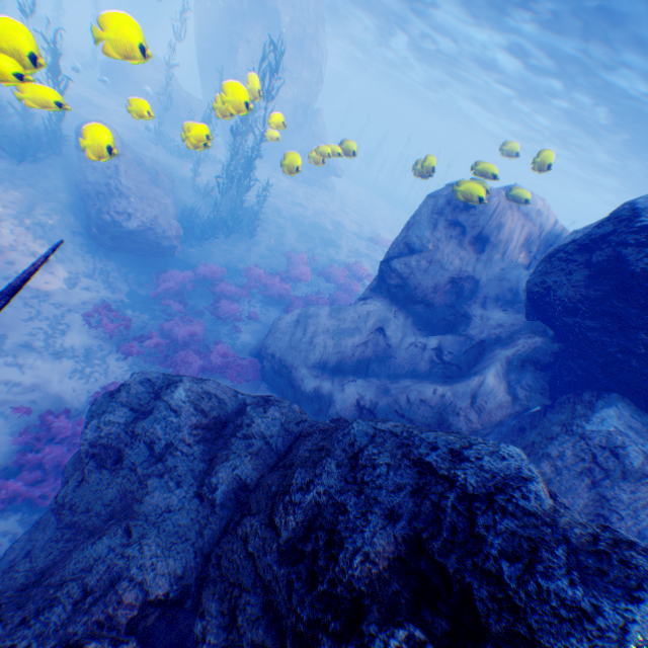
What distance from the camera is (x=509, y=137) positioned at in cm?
3903

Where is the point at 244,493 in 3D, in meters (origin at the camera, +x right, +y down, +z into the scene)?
(-0.86, 1.83, 3.49)

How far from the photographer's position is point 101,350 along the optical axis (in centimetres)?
1000

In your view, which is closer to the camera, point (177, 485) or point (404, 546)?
point (404, 546)

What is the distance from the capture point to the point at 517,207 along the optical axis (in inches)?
357

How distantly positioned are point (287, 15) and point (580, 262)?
95.2 feet

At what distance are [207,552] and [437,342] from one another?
23.4 ft

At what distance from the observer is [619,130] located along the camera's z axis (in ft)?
65.6

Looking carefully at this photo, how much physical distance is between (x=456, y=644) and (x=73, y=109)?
27489 mm

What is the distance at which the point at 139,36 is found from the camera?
4.54m

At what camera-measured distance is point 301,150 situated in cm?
2872

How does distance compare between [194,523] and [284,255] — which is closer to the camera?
[194,523]

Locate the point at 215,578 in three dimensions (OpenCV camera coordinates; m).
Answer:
(-0.97, 2.27, 2.89)

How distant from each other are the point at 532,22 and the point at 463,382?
673 inches

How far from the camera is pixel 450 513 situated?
90.5 inches

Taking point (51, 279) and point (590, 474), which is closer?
point (590, 474)

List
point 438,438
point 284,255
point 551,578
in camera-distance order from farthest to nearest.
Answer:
point 284,255
point 438,438
point 551,578

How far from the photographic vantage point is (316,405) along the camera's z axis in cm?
853

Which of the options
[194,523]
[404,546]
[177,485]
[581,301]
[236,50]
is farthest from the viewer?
[236,50]

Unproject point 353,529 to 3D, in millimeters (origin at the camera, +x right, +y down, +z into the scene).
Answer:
(227, 1556, 2459)

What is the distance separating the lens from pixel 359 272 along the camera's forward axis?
18.2 meters

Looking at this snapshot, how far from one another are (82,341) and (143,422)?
23.4 feet

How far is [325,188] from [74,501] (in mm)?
31616
